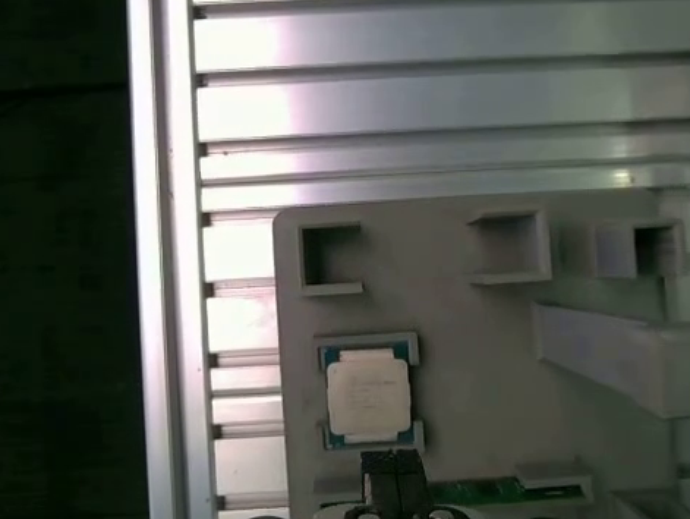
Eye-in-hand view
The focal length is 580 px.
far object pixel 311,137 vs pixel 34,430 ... pixel 34,430
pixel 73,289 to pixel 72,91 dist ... 396 millimeters
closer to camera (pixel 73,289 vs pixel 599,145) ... pixel 599,145
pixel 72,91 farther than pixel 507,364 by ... 838 millimeters
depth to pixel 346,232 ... 325 millimeters
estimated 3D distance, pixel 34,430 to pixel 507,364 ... 1134 millimeters
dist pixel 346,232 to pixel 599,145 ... 155 millimeters
